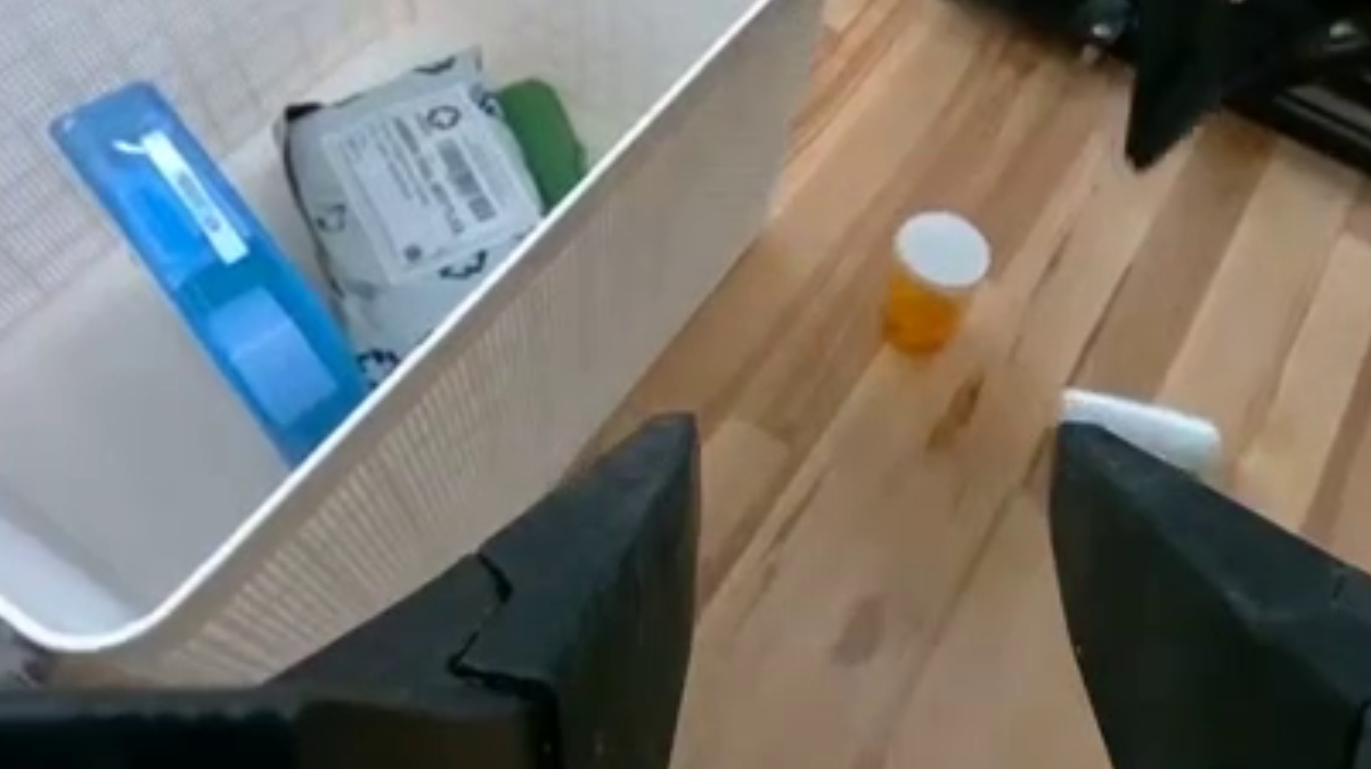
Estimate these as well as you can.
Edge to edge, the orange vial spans 4.1 centimetres.
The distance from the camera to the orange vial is 51.9 centimetres.
